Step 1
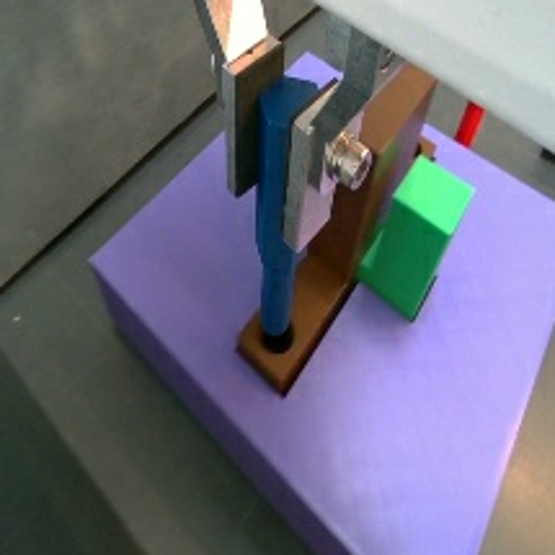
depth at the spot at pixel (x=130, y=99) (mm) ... 342
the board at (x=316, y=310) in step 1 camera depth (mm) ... 222
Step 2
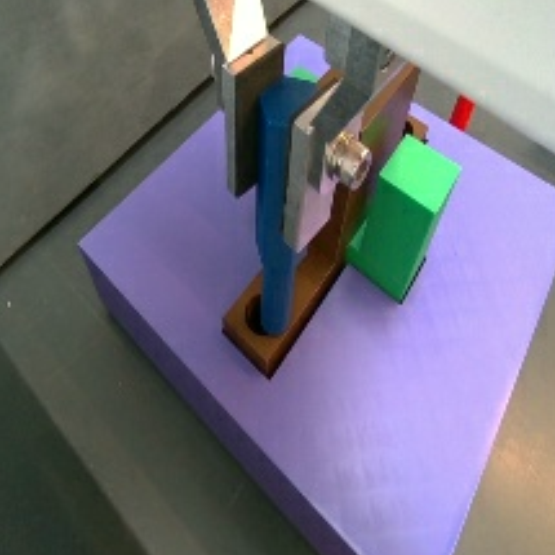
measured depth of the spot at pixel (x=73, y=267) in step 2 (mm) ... 296
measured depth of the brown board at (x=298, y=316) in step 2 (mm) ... 214
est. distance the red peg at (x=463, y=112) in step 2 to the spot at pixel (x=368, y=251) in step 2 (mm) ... 200
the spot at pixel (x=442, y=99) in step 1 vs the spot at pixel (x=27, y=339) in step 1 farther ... spot at pixel (x=442, y=99) in step 1
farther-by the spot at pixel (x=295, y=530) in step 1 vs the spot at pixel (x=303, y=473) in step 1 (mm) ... 31
